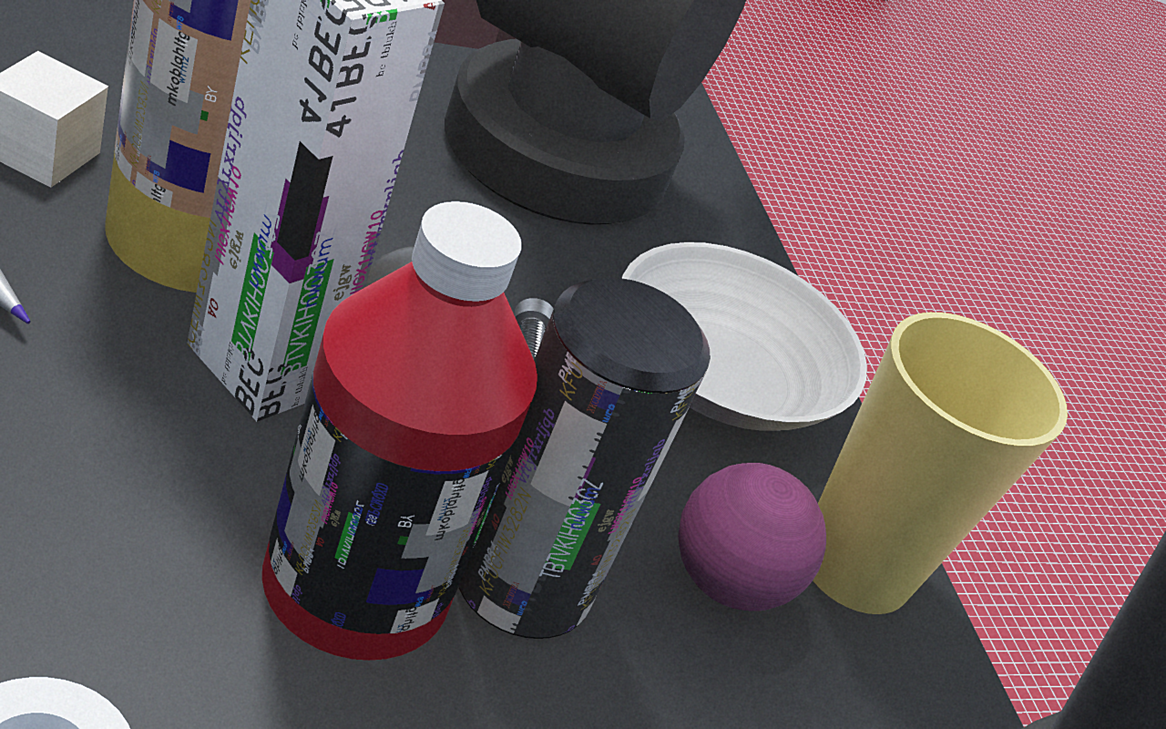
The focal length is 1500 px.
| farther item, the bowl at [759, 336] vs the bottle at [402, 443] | bowl |
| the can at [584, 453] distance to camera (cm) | 47.9 |
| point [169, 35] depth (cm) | 55.3 |
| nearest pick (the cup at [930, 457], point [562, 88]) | cup at [930, 457] |
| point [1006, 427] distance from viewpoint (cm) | 58.7 |
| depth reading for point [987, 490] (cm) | 55.2 |
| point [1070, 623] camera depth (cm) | 187.5 |
